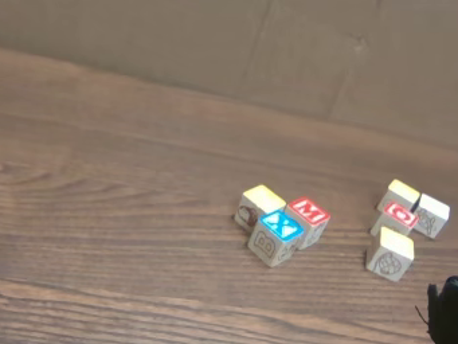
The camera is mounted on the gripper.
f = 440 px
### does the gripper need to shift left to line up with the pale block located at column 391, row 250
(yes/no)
No

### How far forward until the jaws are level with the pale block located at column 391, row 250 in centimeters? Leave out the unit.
22.6

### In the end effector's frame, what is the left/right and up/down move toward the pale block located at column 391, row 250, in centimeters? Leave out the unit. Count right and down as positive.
(16.4, 17.3)

